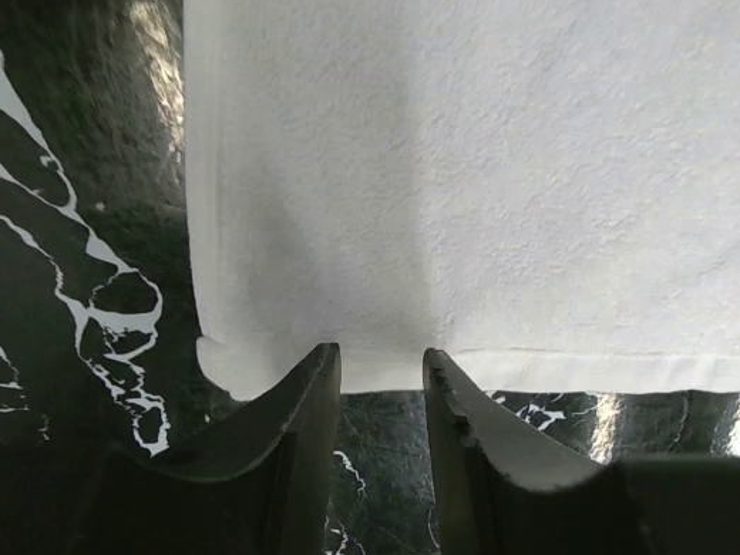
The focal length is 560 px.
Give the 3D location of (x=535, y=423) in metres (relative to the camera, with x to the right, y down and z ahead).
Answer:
(0.057, 0.050, 0.187)

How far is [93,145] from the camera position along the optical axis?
0.422 feet

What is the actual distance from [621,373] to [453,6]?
0.123 metres

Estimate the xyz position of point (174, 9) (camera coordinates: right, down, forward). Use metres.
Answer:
(-0.040, -0.055, 0.116)

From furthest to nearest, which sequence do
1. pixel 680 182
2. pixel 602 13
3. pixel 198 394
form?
pixel 198 394
pixel 680 182
pixel 602 13

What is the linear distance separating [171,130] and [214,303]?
0.045m

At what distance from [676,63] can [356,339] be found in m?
0.107

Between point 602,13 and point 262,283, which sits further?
point 262,283

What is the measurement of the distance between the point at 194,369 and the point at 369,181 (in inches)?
3.00

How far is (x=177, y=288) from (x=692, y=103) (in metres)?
0.139

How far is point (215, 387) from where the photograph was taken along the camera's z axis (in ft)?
0.546

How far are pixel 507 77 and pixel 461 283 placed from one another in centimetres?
5.4

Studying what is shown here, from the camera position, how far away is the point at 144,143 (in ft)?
0.424

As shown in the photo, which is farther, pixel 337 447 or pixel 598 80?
pixel 337 447

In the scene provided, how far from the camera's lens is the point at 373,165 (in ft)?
0.441

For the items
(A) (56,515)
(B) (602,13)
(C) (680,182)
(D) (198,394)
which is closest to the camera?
(A) (56,515)

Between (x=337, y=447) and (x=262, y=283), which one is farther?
(x=337, y=447)

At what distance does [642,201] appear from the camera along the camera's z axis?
14.4 centimetres

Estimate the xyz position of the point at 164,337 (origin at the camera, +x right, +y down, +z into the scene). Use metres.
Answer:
(-0.057, 0.017, 0.156)

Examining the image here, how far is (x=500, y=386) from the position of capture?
0.569 feet

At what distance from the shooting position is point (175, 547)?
45 mm

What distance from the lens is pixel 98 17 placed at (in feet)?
0.380

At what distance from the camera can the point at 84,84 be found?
0.400ft
